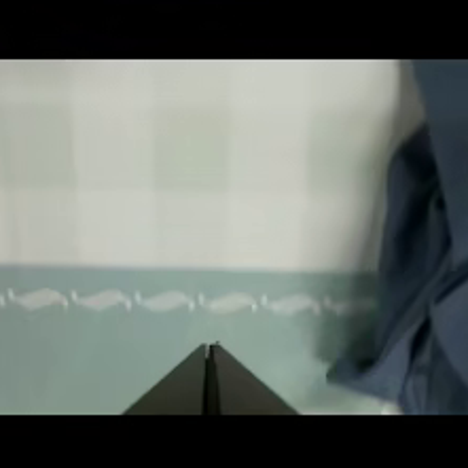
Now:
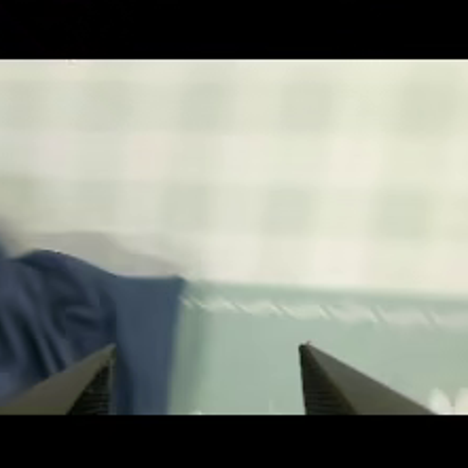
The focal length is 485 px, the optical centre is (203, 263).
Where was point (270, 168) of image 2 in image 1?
[151, 110]
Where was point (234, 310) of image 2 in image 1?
[118, 310]
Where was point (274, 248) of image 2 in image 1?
[166, 223]
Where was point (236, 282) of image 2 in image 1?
[117, 273]
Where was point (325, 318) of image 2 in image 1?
[238, 309]
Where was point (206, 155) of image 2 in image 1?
[54, 92]
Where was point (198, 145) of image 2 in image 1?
[39, 75]
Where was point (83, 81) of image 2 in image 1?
out of view
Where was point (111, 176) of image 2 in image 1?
out of view
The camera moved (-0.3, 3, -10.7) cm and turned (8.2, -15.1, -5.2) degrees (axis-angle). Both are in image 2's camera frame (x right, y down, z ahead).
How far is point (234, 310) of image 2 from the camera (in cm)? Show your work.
Same point in image 1: (118, 310)
Lens distortion: small
With the camera's turn undone = (118, 310) rotated by (-8.2, 15.1, 5.2) degrees = (239, 379)
Disparity in y = 379 - 310 = 69 px
Pixels from centre = 379 - 263 = 116 px
Depth = (focal length * move down - pixels from centre * move ahead) / disparity = (485 * 3 - 116 * (-10.7)) / 69 = (1455 - (-1241.2)) / 69 = 2696.2 / 69 = 39.1 cm
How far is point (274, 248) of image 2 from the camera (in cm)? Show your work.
Same point in image 1: (166, 223)
Lens distortion: small
With the camera's turn undone = (166, 223) rotated by (-8.2, 15.1, 5.2) degrees = (296, 295)
Disparity in y = 295 - 248 = 47 px
Pixels from centre = 295 - 263 = 32 px
Depth = (focal length * move down - pixels from centre * move ahead) / disparity = (485 * 3 - 32 * (-10.7)) / 47 = (1455 - (-342.4)) / 47 = 1797.4 / 47 = 38.2 cm
